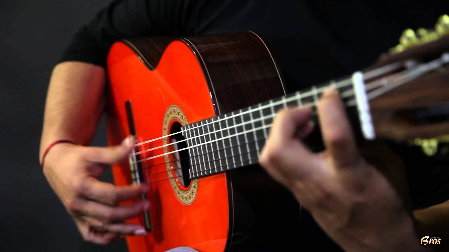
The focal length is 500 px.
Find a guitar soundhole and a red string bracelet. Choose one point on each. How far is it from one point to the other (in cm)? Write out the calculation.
Guitar soundhole: pixel (179, 155), depth ≈ 62.9 cm
Red string bracelet: pixel (52, 145), depth ≈ 77.6 cm
Offset in the image plane ≈ 21.2 cm
Depth offset = 77.6 − 62.9 = 14.7 cm
Straight-line distance = √(offset in the image plane² + depth offset²) = √(21.2² + 14.7²) = 25.8 cm
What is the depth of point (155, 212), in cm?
69.1
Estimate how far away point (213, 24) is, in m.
0.708
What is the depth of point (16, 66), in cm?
108.4
